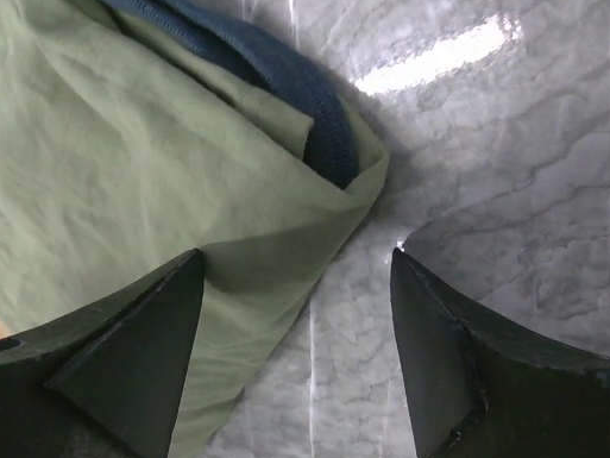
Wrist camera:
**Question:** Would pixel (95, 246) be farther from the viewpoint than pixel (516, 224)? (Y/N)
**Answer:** Y

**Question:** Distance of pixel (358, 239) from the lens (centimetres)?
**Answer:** 15.8 centimeters

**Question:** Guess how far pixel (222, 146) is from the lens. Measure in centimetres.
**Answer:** 13.8 centimeters

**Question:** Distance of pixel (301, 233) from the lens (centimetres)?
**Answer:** 13.7 centimeters

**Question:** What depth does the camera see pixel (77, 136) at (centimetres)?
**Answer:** 18.4 centimeters

